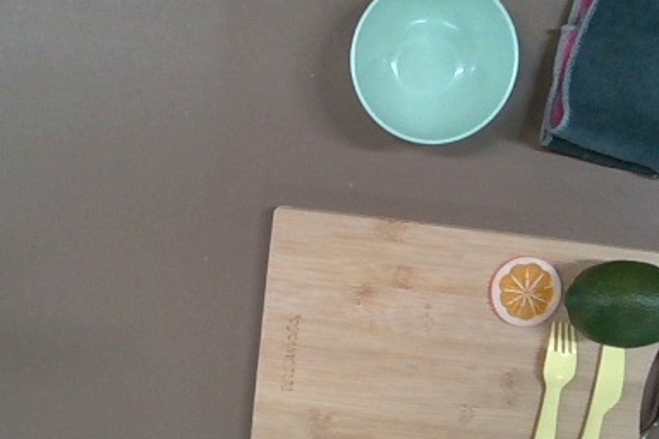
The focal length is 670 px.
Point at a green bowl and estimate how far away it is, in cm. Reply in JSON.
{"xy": [435, 42], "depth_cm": 50.9}
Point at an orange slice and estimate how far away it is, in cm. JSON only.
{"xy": [525, 287], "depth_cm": 53.6}
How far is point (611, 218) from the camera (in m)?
0.541
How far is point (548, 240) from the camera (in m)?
0.535
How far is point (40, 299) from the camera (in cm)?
57.2
